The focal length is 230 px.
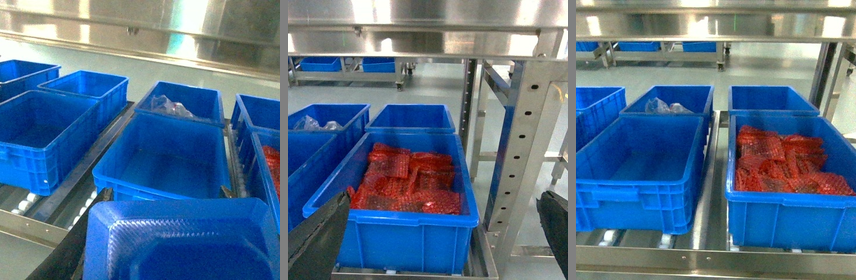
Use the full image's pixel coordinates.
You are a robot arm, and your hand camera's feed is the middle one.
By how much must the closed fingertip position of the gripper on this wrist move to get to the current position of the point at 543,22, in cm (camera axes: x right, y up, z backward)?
(12.5, 15.8, -16.9)

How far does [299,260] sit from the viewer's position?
2.53 inches

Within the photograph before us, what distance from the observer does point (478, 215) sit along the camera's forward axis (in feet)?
1.482

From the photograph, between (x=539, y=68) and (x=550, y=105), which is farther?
(x=550, y=105)

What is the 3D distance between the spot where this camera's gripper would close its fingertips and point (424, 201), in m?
0.516

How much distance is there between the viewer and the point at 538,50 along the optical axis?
290mm

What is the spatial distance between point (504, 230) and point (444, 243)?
0.697 ft

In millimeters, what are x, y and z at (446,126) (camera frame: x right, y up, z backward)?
(84, 60, -1052)

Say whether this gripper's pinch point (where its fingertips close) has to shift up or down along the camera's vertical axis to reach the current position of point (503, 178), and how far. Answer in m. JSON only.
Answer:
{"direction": "down", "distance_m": 0.058}

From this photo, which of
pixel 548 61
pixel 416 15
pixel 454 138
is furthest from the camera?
pixel 454 138

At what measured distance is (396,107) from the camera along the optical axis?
1.306 m

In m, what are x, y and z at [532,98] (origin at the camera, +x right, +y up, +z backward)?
(0.184, 0.073, -0.417)

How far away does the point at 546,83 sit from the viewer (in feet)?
1.325

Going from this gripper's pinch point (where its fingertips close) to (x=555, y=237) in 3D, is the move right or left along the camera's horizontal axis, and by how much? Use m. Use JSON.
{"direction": "right", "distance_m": 0.043}

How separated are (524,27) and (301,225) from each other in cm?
29.4

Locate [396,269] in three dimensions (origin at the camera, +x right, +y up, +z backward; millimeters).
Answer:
(-72, -292, -515)

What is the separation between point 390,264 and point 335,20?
481mm

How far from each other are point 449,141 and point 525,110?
46.7 centimetres

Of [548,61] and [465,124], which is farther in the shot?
[465,124]

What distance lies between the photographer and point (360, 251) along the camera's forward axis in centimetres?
49.1

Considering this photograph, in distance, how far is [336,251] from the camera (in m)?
0.088

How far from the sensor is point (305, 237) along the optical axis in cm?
7.0

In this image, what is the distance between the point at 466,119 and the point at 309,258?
1.100 metres

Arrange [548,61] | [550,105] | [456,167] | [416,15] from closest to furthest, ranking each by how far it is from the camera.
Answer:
[416,15], [548,61], [550,105], [456,167]

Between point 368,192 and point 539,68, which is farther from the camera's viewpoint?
point 368,192

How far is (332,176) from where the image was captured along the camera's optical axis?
56.7 cm

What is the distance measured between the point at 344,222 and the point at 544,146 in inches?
19.84
